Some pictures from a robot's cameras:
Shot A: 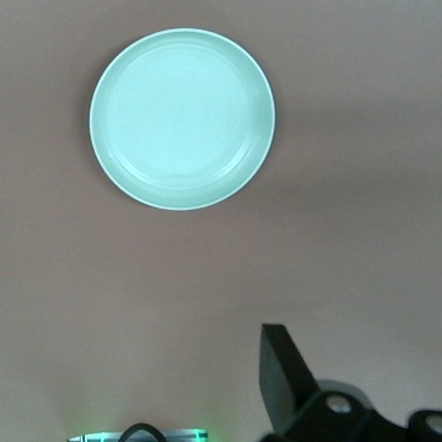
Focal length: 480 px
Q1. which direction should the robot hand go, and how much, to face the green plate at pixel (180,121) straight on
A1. Right by 4.2 centimeters, up by 6.2 centimeters

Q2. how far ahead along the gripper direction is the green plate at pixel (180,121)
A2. 37.2 centimeters

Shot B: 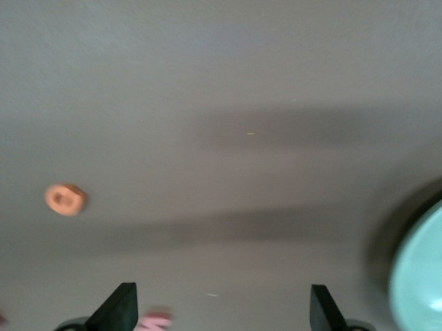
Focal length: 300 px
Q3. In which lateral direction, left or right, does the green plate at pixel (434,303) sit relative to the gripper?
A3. Right

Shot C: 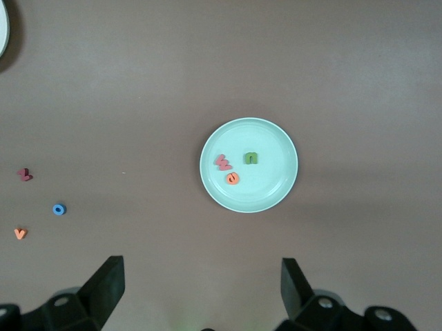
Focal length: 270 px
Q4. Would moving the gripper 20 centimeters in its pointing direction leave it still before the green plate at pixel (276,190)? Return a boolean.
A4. True

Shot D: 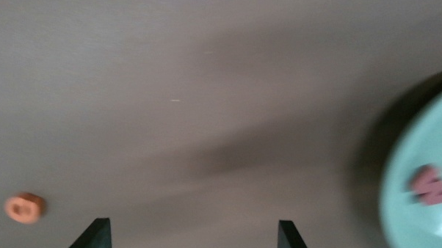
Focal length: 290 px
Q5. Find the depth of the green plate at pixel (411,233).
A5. 23.6 centimeters

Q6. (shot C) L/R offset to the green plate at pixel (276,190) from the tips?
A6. Right by 12.8 centimeters

